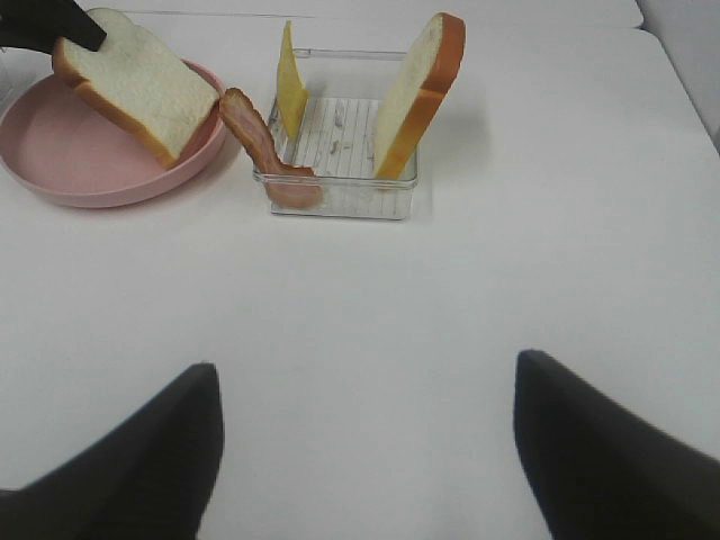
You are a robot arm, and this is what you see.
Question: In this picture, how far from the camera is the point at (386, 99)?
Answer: roughly 52.7 cm

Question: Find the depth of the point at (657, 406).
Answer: roughly 37.1 cm

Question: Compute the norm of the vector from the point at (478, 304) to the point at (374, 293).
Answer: roughly 7.9 cm

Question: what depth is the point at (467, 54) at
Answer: roughly 64.0 cm

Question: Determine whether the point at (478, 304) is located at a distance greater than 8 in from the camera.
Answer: yes

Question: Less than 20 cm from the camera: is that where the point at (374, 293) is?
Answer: no

